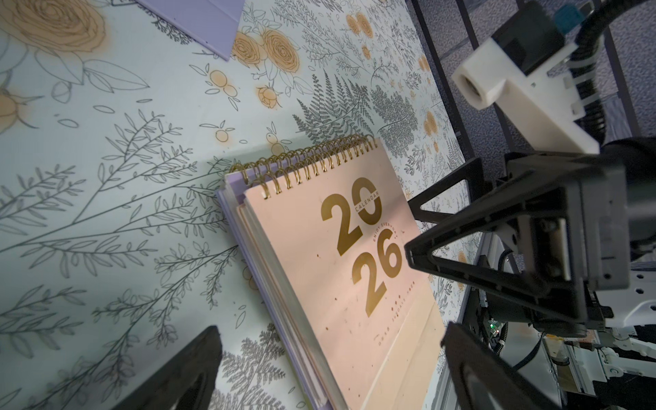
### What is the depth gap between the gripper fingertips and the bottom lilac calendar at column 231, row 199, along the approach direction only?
about 5.3 centimeters

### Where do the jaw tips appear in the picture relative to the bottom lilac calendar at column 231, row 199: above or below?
below

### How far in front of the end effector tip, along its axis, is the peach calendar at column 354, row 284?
about 5.1 centimeters

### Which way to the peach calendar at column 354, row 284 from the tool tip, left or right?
right

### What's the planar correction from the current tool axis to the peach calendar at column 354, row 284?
right: 1.5 centimeters, then down: 2.6 centimeters

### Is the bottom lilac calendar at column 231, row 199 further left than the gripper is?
yep

